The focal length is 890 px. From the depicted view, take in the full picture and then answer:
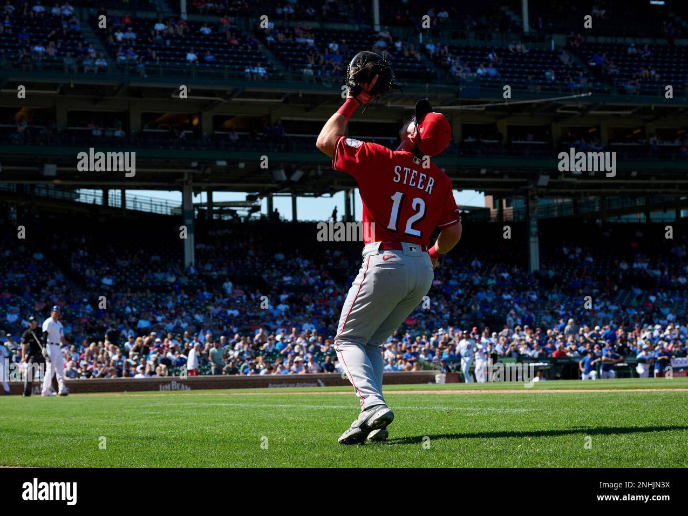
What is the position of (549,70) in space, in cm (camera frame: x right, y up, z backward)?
(929, 850, -4042)

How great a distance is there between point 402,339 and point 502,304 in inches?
284

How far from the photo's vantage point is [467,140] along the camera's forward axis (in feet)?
129

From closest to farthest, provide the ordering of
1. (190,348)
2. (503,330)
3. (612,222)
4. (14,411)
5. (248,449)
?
1. (248,449)
2. (14,411)
3. (190,348)
4. (503,330)
5. (612,222)

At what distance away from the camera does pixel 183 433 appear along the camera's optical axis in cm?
666

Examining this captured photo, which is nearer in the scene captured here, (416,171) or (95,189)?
(416,171)

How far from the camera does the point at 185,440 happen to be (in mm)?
6123

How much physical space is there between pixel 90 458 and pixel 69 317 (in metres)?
25.0

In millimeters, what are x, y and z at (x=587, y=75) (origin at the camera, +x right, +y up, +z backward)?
(11234, 8413, -41070)

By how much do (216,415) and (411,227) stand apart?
3878 mm

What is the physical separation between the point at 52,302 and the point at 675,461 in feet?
90.2

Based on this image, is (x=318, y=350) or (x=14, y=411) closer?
(x=14, y=411)

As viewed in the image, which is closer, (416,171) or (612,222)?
(416,171)

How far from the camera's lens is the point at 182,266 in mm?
35201

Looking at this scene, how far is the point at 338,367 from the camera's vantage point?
25329 millimetres

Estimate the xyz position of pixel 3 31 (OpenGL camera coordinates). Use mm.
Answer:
(-12915, 8586, -33871)

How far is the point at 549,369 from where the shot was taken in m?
24.9

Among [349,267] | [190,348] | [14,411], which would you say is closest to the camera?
[14,411]

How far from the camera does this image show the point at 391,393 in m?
14.4

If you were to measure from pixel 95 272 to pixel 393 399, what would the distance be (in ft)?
75.9

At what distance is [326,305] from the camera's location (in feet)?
107

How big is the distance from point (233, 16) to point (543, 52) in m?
14.6

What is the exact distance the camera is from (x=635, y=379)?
70.4 feet
